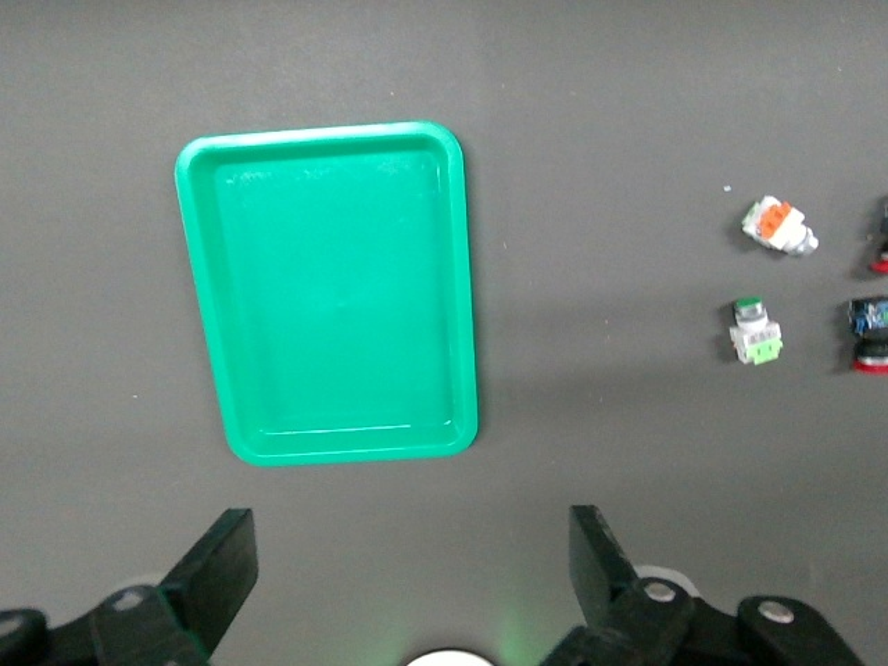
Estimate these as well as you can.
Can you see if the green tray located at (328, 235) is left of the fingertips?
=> Yes
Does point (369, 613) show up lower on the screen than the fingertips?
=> Yes
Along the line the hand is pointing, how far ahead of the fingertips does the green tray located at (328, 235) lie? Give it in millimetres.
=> Approx. 377mm
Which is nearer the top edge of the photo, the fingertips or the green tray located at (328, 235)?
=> The green tray located at (328, 235)
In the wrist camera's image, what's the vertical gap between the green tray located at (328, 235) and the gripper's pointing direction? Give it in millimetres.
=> 132mm up
